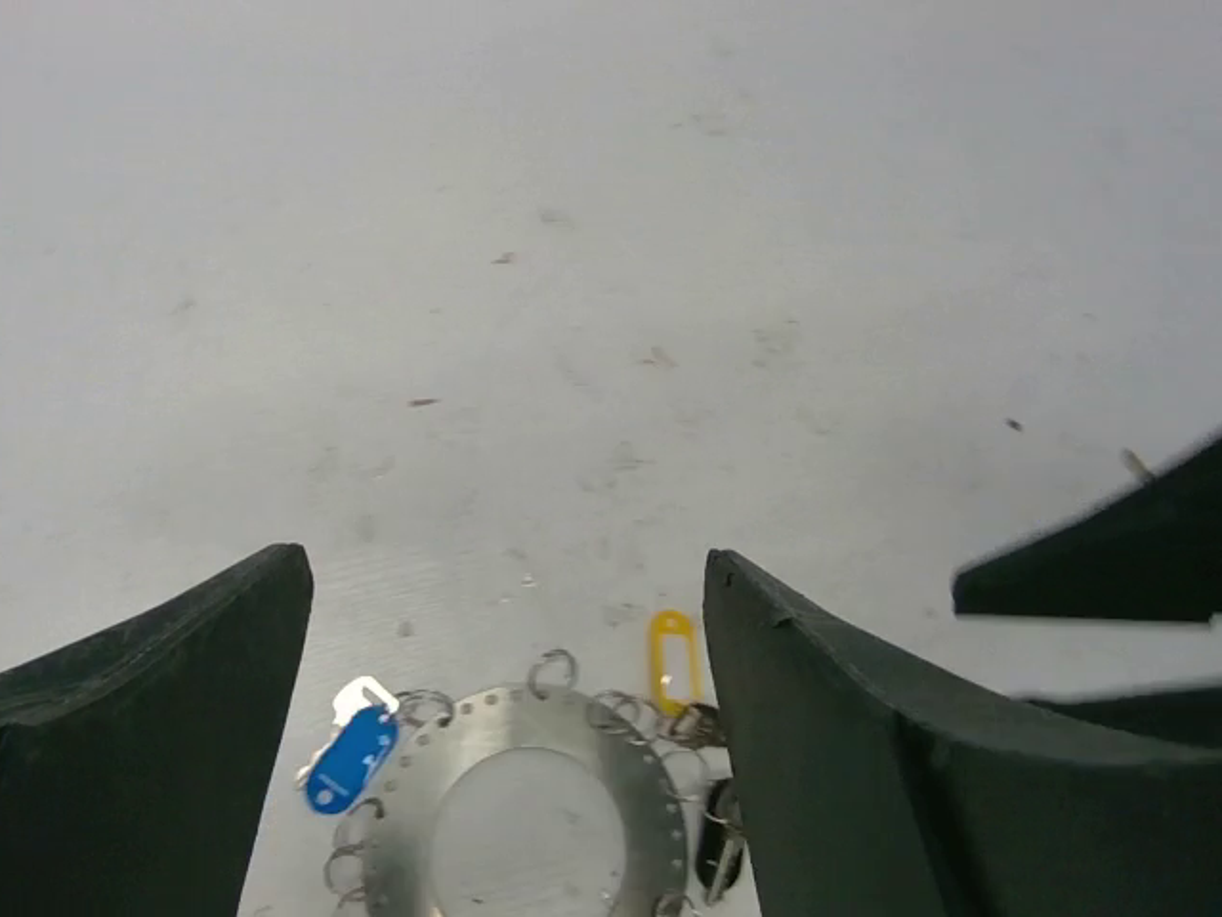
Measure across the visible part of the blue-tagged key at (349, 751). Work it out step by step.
Physical span ≈ 5.7 cm
Opposite edges: (320, 813), (382, 686)
Span in pixels = √((382 - 320)² + (813 - 686)²) = 141 px
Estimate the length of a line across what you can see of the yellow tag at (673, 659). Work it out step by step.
Physical span ≈ 4.6 cm
Opposite edges: (668, 609), (679, 710)
Span in pixels = √((679 - 668)² + (710 - 609)²) = 102 px
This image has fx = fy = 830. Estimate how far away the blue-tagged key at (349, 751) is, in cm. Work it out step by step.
Depth = focal length × physical span / span in pixels = 830 × 5.7 / 141 = 33.6 cm
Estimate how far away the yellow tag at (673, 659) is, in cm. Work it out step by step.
Depth = focal length × physical span / span in pixels = 830 × 4.6 / 102 = 37.4 cm
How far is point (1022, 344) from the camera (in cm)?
47.2
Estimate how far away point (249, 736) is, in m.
0.119
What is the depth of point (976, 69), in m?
0.535
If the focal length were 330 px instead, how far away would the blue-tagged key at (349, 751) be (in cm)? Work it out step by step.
Depth = focal length × physical span / span in pixels = 330 × 5.7 / 141 = 13.3 cm
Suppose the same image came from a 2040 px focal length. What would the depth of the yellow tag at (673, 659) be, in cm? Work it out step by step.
Depth = focal length × physical span / span in pixels = 2040 × 4.6 / 102 = 92.0 cm
